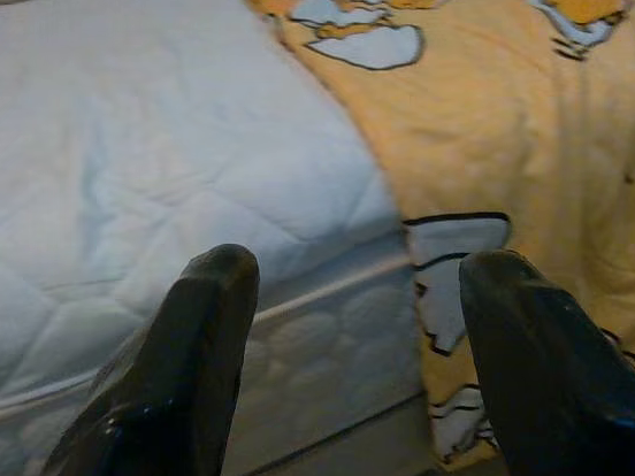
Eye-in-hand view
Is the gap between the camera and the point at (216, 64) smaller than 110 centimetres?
Yes
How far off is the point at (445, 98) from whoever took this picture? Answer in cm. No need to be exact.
About 44 centimetres
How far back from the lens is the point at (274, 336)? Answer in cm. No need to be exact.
About 39 centimetres
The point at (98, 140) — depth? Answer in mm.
About 453 millimetres
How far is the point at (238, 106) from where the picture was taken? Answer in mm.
About 484 millimetres
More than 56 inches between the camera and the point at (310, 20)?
No
